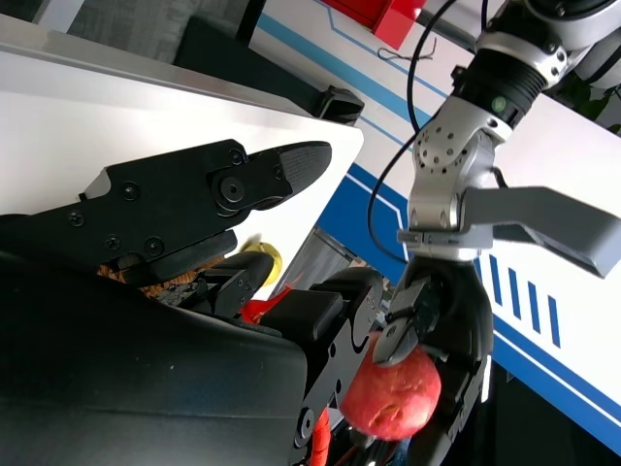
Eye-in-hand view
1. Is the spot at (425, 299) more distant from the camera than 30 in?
no
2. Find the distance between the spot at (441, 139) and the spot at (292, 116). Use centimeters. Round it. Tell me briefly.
As the crow flies, the spot at (441, 139) to the spot at (292, 116) is 16 cm.
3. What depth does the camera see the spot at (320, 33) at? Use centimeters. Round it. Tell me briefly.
The spot at (320, 33) lies at roughly 121 cm from the camera.
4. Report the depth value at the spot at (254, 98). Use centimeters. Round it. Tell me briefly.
From where the picture was taken, the spot at (254, 98) is about 35 cm away.
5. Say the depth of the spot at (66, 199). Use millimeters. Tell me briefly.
The spot at (66, 199) lies at roughly 240 mm from the camera.
